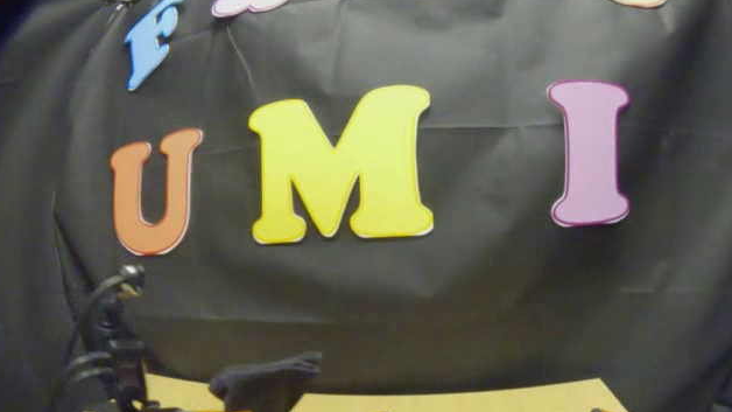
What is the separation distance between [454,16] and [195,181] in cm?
75.8

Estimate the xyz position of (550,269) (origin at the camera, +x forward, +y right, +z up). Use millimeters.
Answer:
(652, 358, -136)

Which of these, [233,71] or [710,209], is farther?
[233,71]

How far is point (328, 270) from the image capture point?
76.6 cm

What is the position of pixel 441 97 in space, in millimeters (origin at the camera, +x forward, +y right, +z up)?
(757, 143, 264)

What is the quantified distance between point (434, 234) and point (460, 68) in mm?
415

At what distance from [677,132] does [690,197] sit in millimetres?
173

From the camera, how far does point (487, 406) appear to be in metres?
0.60

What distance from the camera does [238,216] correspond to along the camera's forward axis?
0.84 metres

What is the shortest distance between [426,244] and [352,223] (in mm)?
159

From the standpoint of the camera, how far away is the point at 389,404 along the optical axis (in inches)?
27.06

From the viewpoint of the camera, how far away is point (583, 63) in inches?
26.71

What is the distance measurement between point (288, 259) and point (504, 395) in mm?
560

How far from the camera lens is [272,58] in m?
0.89

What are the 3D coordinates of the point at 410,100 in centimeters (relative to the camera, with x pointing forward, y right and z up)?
(76.9, 8.2, 25.4)

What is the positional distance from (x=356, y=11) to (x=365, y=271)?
72.5cm

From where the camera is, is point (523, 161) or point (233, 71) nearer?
point (523, 161)

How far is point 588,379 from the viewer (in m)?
0.61

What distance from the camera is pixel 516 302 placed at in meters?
0.67

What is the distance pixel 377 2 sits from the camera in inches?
33.24

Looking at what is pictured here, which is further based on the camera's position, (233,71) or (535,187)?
(233,71)
